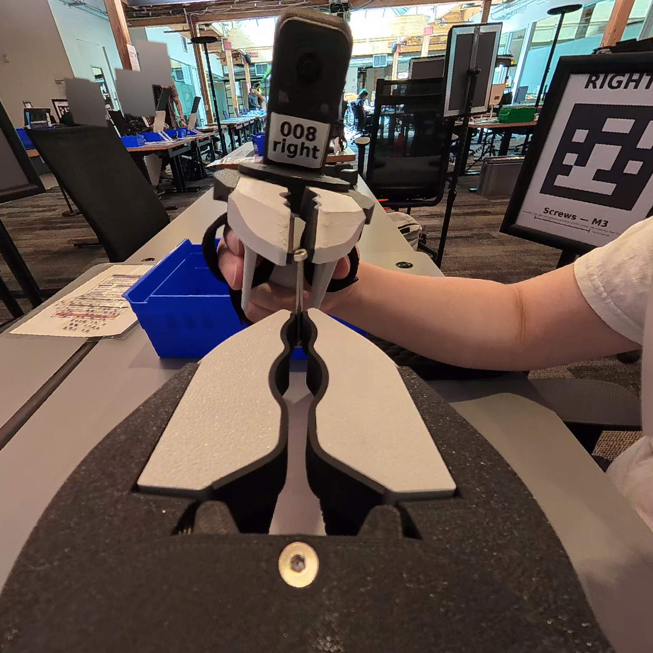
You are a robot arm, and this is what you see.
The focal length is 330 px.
Next: the surface at [503, 251] or the surface at [458, 502], which is closer to the camera?
Answer:
The surface at [458, 502].
Farther one, the surface at [560, 538] or the surface at [433, 219]?
Answer:
The surface at [433, 219].
Depth estimate for the surface at [397, 276], please.
Answer:
Approximately 332 mm.
Please tell me the depth of the surface at [130, 504] as seen from the camera.
Answer:
Approximately 57 mm.
